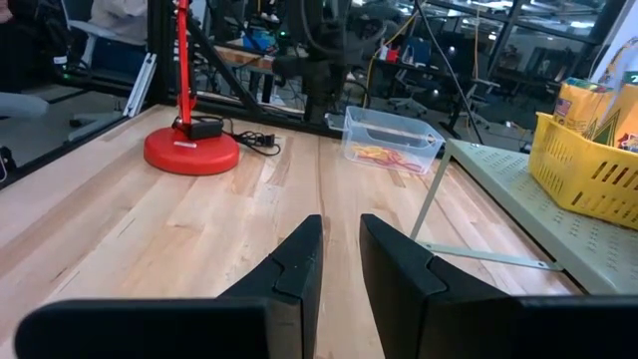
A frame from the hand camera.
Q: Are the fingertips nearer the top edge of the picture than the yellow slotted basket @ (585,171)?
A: no
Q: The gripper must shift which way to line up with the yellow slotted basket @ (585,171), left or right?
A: right
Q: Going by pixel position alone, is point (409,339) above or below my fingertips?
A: below
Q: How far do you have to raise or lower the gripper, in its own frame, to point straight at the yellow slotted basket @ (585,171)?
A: down 2.5 centimetres
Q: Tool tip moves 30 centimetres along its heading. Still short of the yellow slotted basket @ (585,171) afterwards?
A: no
